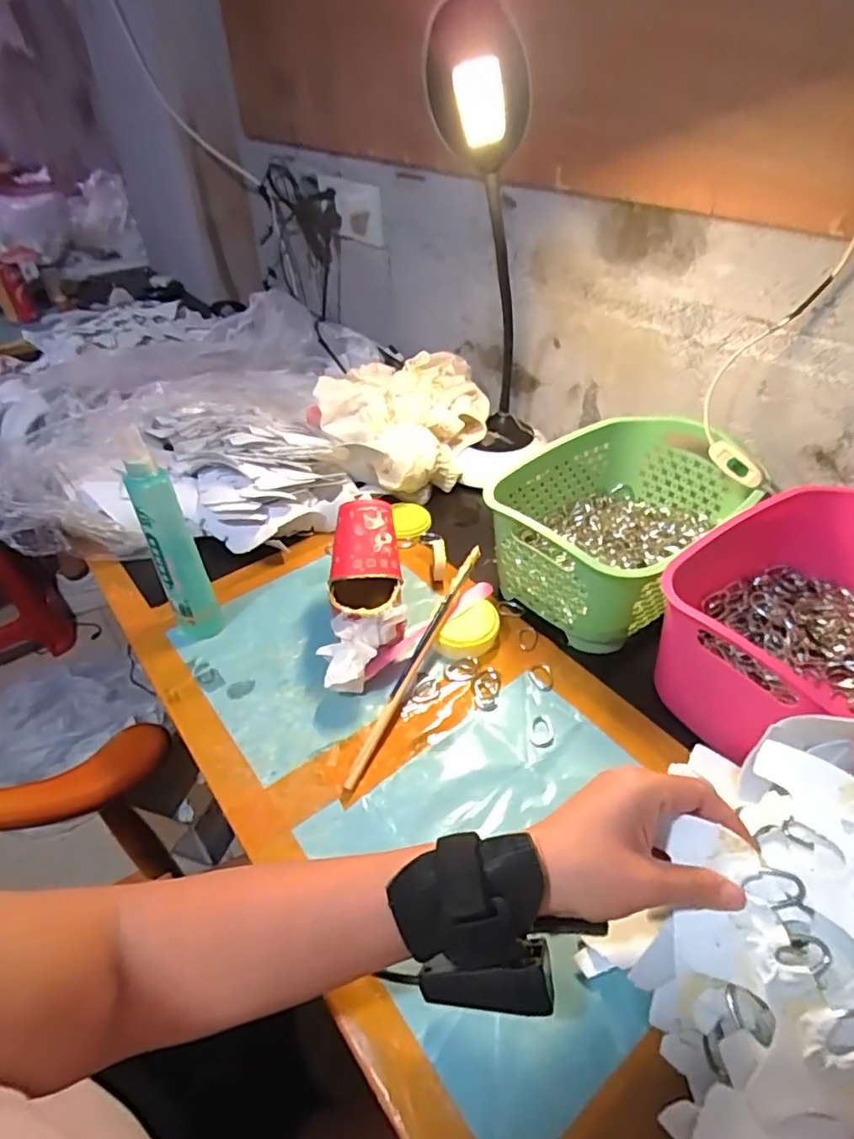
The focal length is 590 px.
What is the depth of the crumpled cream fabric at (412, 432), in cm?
80.2
